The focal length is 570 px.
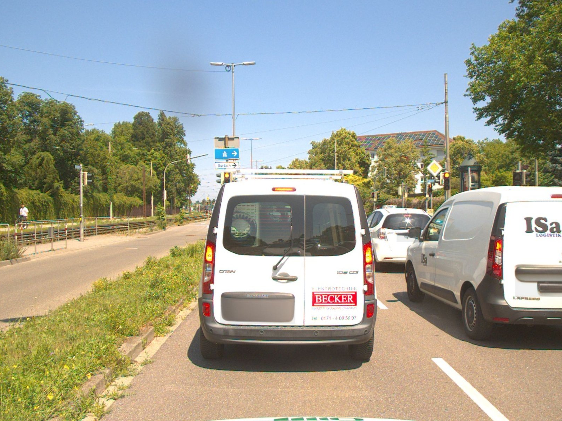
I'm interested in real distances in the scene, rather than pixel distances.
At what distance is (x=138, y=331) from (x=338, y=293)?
2444 millimetres

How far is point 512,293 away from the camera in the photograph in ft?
20.3

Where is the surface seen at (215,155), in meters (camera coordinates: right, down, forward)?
(-3.12, -2.48, 27.09)

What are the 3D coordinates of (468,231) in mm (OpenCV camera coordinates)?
(2395, 252, 7235)

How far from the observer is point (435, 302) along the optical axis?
9.33 m

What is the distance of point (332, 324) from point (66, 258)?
50.0 feet

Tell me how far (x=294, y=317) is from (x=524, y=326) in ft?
12.3

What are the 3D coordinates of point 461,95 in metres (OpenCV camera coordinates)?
(13.38, -8.11, 41.78)

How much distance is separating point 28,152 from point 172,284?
64268mm

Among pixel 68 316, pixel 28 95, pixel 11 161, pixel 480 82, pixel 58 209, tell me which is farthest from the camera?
pixel 28 95

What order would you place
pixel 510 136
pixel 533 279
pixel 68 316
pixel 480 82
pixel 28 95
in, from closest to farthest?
1. pixel 533 279
2. pixel 68 316
3. pixel 480 82
4. pixel 510 136
5. pixel 28 95

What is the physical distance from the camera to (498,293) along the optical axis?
628 centimetres

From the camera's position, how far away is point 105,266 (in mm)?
15343

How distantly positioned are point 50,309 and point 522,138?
45.0m

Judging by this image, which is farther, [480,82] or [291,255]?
[480,82]

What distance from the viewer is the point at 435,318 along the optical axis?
7.93 m

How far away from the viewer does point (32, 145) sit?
6572 cm

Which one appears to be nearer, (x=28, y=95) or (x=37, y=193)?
(x=37, y=193)

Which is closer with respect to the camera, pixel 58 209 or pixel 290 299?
pixel 290 299

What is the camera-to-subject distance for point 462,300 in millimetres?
7209

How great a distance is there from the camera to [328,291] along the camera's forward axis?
5.24 meters

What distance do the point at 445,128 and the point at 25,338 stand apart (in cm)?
3926

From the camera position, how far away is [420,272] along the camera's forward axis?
30.2 feet
